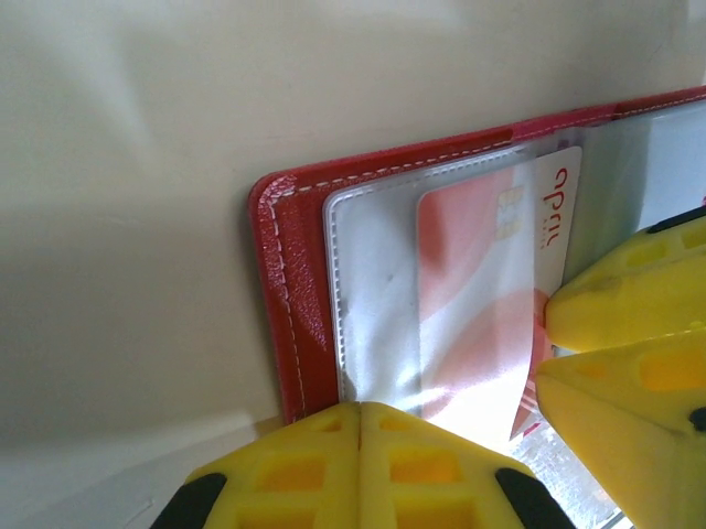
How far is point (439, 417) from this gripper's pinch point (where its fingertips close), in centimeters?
2.3

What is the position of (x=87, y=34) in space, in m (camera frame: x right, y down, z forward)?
(-0.033, -0.028, 0.053)

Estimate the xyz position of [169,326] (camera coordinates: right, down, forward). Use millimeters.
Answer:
(-30, 10, 70)

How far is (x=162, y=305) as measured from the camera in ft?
0.23

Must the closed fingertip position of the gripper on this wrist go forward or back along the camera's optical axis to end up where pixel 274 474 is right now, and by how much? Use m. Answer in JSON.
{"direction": "back", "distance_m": 0.024}

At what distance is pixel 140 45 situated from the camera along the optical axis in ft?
0.18

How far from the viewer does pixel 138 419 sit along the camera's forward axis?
2.87 inches

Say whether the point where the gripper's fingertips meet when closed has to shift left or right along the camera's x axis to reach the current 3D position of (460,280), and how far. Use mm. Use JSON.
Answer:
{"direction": "right", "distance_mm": 21}

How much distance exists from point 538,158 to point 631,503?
0.233 feet

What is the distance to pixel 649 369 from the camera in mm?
82

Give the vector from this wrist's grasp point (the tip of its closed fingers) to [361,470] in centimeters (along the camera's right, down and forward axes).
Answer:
(0.0, -0.4, -2.9)

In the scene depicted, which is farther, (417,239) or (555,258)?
(555,258)

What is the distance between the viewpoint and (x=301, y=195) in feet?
0.23

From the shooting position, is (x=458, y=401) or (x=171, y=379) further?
(x=458, y=401)

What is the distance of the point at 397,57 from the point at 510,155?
1.26 inches

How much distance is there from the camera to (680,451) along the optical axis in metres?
0.07

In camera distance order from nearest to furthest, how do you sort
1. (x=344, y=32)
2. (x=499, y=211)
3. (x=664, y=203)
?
(x=344, y=32)
(x=499, y=211)
(x=664, y=203)

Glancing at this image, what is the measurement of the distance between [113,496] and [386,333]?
2.23 inches

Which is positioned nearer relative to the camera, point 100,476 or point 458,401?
point 100,476

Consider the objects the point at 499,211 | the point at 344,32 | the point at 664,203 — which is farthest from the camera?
the point at 664,203

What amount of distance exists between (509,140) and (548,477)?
0.14 metres

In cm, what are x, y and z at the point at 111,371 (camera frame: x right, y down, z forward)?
(-3.8, 1.7, 6.8)

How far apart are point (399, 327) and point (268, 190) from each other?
0.04 m

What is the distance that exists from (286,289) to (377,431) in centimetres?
3.0

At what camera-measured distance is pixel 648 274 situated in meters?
0.10

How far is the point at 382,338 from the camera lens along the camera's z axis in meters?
0.09

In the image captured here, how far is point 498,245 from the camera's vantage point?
0.317 feet
